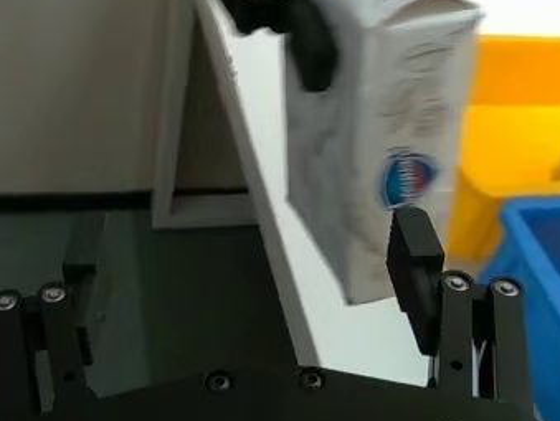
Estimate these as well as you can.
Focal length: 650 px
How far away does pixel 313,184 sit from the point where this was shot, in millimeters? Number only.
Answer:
226
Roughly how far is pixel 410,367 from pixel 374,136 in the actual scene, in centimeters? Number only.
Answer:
25.7
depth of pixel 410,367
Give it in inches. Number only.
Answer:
16.0
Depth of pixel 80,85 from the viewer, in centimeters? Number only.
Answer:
110.1
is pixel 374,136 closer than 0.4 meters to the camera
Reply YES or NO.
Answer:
YES
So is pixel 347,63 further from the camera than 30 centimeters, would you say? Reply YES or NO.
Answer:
NO
